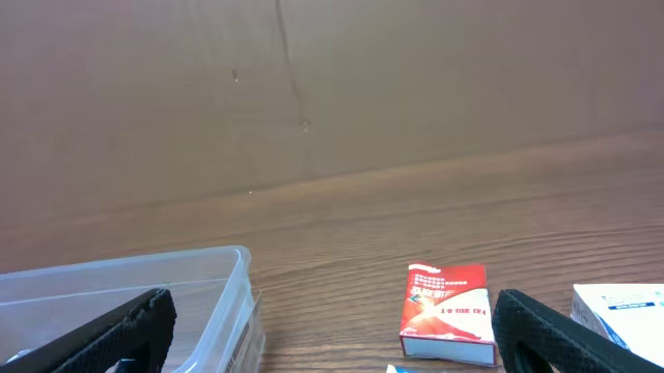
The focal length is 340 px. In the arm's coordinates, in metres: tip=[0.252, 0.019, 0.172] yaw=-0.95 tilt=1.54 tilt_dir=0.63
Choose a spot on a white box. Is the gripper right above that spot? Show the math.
White box: at (620, 309)
Where the gripper would land: below the image
Gap right in the image ≈ 0.176 m
Gap up in the image ≈ 0.100 m
Image right, in the arm's axes = (cos(yaw), sin(yaw)) = (cos(-0.95), sin(-0.95)) = (0.582, -0.813)
Image up, in the arm's axes = (-sin(yaw), cos(yaw)) = (0.813, 0.582)
Move = gap right × image right + gap up × image up = 0.176 × (0.582, -0.813) + 0.100 × (0.813, 0.582) = (0.184, -0.085) m
Target = tip + move = (0.252, 0.019) + (0.184, -0.085) = (0.436, -0.066) m
Length of the move = √(0.184² + (-0.085)²) = 0.203 m
Lined up (within 0.02 m)? 0.203 ≥ 0.02, so no
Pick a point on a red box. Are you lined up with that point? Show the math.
Red box: at (446, 313)
Where the gripper would land: below the image
Gap right in the image ≈ 0.066 m
Gap up in the image ≈ 0.134 m
Image right, in the arm's axes = (cos(yaw), sin(yaw)) = (cos(-0.95), sin(-0.95)) = (0.582, -0.813)
Image up, in the arm's axes = (-sin(yaw), cos(yaw)) = (0.813, 0.582)
Move = gap right × image right + gap up × image up = 0.066 × (0.582, -0.813) + 0.134 × (0.813, 0.582) = (0.147, 0.024) m
Target = tip + move = (0.252, 0.019) + (0.147, 0.024) = (0.399, 0.043) m
Length of the move = √(0.147² + 0.024²) = 0.149 m
Lined up (within 0.02 m)? 0.149 ≥ 0.02, so no
